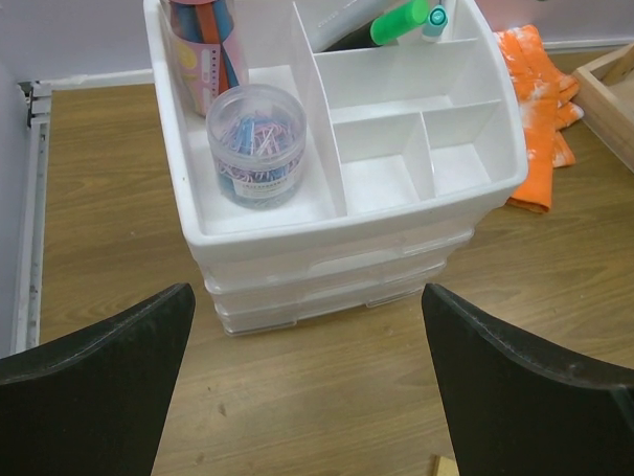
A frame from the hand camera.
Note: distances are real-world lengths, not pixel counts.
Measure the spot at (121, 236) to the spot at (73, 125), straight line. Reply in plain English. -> roughly 18.2 centimetres
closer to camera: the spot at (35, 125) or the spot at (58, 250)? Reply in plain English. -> The spot at (58, 250), I think.
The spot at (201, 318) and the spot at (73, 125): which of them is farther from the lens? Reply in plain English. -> I'd go with the spot at (73, 125).
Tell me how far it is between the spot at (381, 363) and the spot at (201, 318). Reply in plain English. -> Roughly 20.1 centimetres in a straight line.
